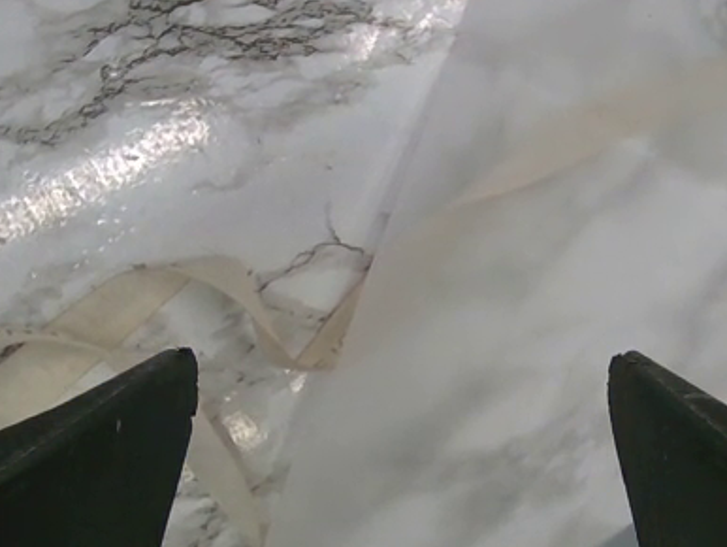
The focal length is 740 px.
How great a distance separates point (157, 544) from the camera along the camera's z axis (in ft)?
0.442

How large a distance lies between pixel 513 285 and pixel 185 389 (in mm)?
233

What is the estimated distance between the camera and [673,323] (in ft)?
1.239

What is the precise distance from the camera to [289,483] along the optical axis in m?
0.343

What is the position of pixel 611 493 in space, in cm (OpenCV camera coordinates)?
(13.2, 11.7, 38.1)

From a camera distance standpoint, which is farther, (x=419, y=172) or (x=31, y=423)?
(x=419, y=172)

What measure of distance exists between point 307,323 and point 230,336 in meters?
0.034

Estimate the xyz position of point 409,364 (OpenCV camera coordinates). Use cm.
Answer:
(2.2, 4.3, 34.9)

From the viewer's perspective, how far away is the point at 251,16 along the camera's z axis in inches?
12.52

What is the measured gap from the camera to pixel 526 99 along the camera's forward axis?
34.7 cm

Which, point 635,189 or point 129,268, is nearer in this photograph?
point 129,268

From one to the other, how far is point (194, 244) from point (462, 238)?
0.397 ft

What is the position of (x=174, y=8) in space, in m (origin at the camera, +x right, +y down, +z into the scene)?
(-0.078, -0.109, 0.312)

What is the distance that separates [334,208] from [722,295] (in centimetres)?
21.6

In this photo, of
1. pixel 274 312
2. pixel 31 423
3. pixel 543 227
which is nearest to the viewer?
pixel 31 423

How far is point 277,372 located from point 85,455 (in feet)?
0.756

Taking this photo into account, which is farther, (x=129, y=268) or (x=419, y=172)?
(x=419, y=172)

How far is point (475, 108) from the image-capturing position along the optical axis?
343 mm

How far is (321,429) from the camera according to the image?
343mm

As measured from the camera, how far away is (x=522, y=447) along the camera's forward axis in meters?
0.366

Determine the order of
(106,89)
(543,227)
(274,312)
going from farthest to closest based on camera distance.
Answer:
(543,227) → (274,312) → (106,89)

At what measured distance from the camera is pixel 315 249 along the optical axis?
1.096 ft

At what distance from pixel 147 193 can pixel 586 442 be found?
24.6cm
